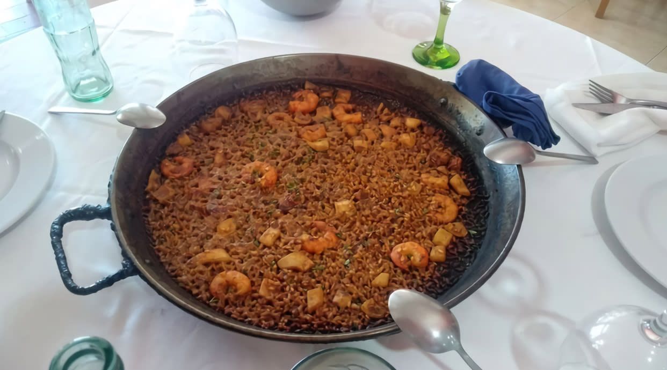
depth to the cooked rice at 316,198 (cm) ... 73
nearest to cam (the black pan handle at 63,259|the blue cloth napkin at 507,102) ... black pan handle
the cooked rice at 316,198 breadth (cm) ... 43
